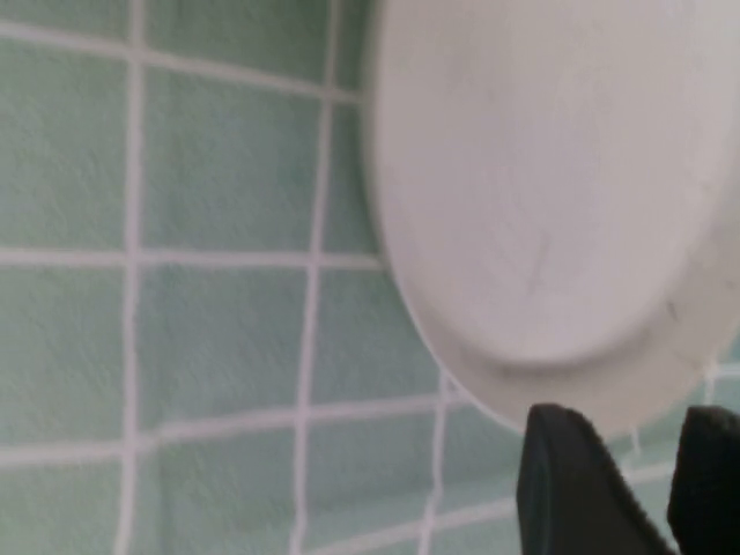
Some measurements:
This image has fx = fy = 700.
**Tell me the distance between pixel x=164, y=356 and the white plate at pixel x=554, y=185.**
5.3 inches

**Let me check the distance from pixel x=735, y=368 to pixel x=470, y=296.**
5.9 inches

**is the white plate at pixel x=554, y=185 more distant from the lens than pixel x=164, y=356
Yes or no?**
yes

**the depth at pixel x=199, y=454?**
8.0 inches

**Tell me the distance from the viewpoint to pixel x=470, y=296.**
8.9 inches

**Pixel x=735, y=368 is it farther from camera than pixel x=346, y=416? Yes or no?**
yes

